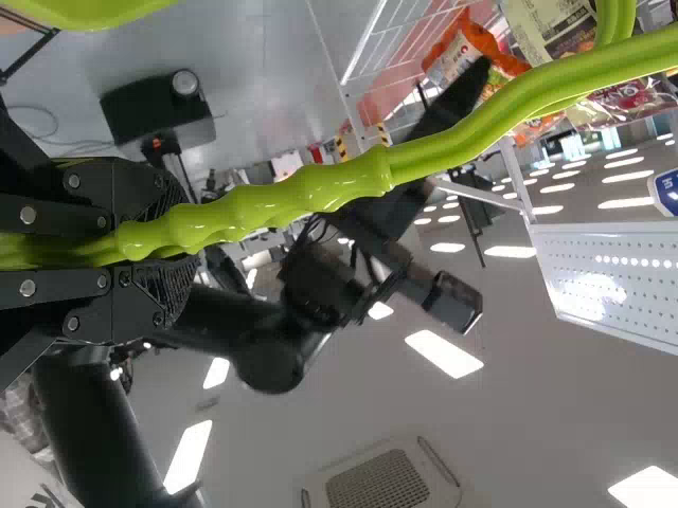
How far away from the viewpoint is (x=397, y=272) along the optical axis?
368 millimetres

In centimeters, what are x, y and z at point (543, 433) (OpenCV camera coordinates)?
(115.7, 103.5, 232.0)

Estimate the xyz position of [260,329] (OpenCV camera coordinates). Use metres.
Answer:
(-0.074, 0.076, 0.397)

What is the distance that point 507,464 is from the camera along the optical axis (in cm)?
222.0

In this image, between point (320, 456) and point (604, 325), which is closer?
point (604, 325)

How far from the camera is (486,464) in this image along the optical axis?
7.436ft

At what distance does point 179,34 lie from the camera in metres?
2.18

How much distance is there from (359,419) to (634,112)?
9.574 ft

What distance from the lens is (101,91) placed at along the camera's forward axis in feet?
8.11

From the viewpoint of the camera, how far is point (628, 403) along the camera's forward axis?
229.6cm

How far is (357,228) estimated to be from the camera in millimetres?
356

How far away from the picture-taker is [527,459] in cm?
219.9

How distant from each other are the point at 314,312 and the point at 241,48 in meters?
2.56

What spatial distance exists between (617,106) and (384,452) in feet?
8.37

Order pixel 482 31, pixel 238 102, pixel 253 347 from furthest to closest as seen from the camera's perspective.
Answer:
pixel 238 102 > pixel 482 31 > pixel 253 347

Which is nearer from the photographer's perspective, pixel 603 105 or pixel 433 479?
pixel 603 105

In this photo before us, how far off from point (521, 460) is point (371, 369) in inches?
61.90

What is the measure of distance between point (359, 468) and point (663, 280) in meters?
2.43

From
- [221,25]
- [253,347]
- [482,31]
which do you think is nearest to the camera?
[253,347]

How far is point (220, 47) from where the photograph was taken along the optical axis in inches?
95.83

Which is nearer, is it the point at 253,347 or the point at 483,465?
the point at 253,347

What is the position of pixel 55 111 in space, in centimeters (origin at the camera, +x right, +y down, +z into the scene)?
(-171.6, -84.2, 250.1)

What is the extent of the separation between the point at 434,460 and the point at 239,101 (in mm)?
2941
